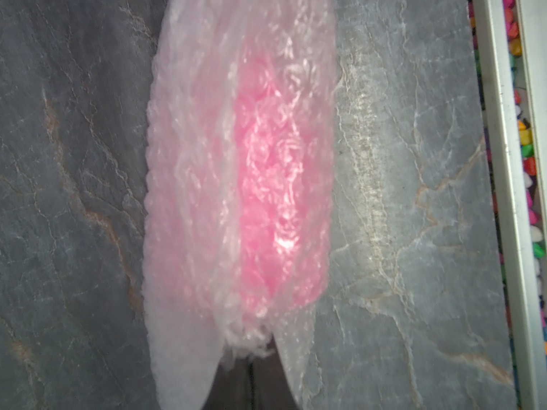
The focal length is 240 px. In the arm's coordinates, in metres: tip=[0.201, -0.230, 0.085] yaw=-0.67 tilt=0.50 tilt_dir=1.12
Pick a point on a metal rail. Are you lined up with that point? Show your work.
Metal rail: at (511, 202)
Going straight down, the gripper lands at: (257, 271)
Offset right in the image ≈ 0.164 m
Offset up in the image ≈ 0.044 m
Image right, in the arm's axes = (cos(yaw), sin(yaw)) = (cos(-0.67), sin(-0.67)) = (0.784, -0.621)
Image up, in the arm's axes = (-sin(yaw), cos(yaw)) = (0.621, 0.784)
Move = offset right · image right + offset up · image up = 0.164 · (0.784, -0.621) + 0.044 · (0.621, 0.784) = (0.156, -0.067) m
New position = tip + move = (0.201, -0.230) + (0.156, -0.067) = (0.357, -0.297) m
Length of the move = √(0.156² + (-0.067)²) = 0.170 m
Lined up (within 0.02 m)? 0.170 ≥ 0.02, so no
